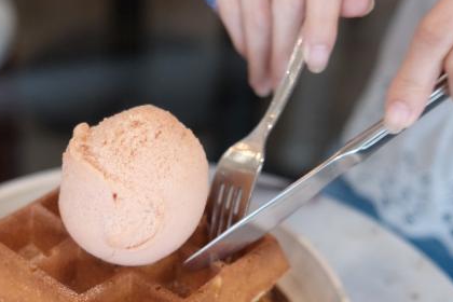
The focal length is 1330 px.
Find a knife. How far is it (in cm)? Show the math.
Position in the image: (303, 190)
Edges: (191, 268), (445, 86)
Size in the image = √((445 − 191)² + (268 − 86)²) = 312 px
Actual size ≈ 13.7 cm
Depth = focal length × actual size / size in the image = 1330 × 13.7 / 312 = 58.4 cm
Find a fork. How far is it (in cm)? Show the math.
Position in the image: (248, 156)
Edges: (209, 236), (302, 38)
Size in the image = √((302 − 209)² + (236 − 38)²) = 219 px
Actual size ≈ 10.2 cm
Depth = focal length × actual size / size in the image = 1330 × 10.2 / 219 = 61.9 cm
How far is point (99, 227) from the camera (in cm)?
56.7
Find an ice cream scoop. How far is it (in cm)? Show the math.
Position in the image: (133, 186)
Edges: (98, 257), (168, 112)
Size in the image = √((168 − 98)² + (257 − 112)²) = 161 px
Actual size ≈ 6.8 cm
Depth = focal length × actual size / size in the image = 1330 × 6.8 / 161 = 56.2 cm
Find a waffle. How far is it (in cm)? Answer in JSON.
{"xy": [111, 294], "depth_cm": 57.7}
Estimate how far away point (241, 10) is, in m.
0.66
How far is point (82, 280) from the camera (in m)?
0.61
